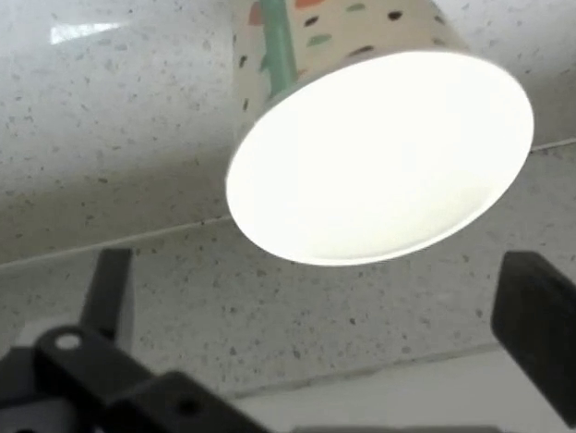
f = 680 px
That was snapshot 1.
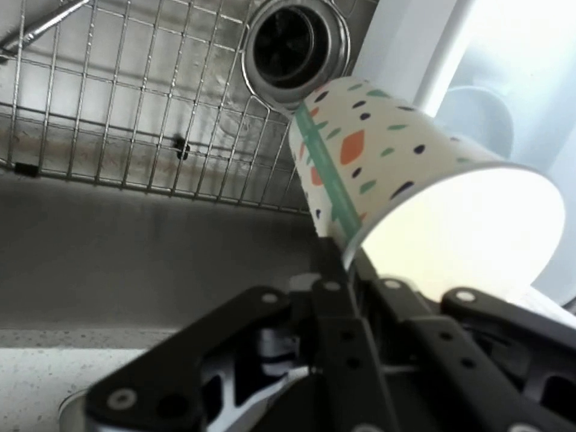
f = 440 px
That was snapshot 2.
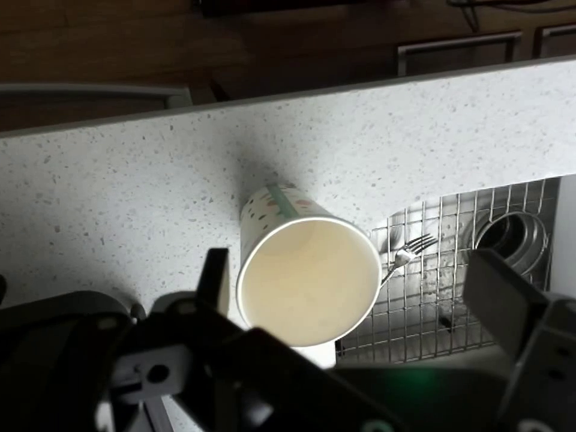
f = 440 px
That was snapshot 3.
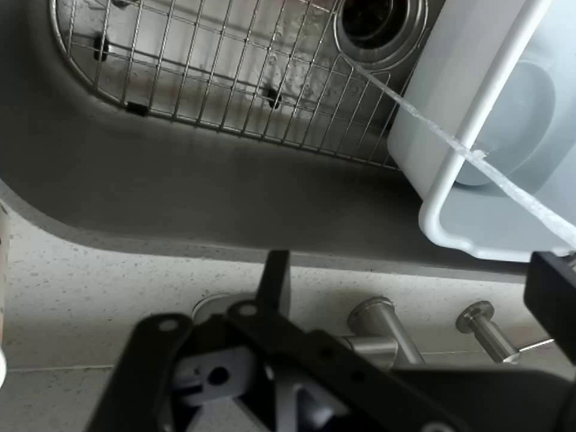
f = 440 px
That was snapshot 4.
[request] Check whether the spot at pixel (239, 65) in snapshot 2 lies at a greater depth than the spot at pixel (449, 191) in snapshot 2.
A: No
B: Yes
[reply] B
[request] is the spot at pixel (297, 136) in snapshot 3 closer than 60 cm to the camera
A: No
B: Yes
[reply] B
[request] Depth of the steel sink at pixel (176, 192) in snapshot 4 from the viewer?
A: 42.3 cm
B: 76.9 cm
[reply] A
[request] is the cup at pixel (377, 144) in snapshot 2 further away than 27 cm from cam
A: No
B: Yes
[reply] A
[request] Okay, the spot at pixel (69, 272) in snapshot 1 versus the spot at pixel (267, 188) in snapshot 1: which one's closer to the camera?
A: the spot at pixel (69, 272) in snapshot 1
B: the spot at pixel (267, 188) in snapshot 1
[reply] B
